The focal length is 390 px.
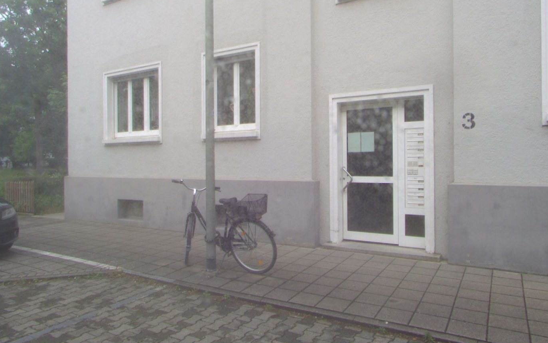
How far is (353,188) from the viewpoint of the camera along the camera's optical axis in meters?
6.30

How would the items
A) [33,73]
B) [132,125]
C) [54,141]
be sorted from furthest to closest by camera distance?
[54,141]
[33,73]
[132,125]

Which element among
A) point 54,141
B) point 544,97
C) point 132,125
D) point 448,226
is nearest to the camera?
point 544,97

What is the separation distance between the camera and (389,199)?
5.99 meters

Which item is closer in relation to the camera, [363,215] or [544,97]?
[544,97]

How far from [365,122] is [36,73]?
24850mm

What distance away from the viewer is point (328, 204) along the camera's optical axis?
20.6ft

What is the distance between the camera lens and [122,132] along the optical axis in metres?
8.91

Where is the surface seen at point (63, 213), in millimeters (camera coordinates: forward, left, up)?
(10577, 5723, -1095)

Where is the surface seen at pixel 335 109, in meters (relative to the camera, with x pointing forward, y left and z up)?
(6.20, -0.97, 0.95)

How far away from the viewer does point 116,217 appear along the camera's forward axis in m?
8.59

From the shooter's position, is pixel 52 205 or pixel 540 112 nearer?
pixel 540 112

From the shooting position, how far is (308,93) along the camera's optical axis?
6.27 m

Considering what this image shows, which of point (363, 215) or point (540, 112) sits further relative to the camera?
point (363, 215)

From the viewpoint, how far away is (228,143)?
7.10 metres

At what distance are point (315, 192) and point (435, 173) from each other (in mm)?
1777

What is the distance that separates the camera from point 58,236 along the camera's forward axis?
735 cm

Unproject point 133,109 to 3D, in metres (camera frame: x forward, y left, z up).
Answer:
(8.72, 3.17, 1.35)

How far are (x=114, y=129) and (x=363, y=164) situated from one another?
5.85 meters

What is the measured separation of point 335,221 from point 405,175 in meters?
1.26

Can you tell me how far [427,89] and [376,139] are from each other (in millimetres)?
1025

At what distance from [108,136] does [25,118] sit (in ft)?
105

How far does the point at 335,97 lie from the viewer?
6.19m
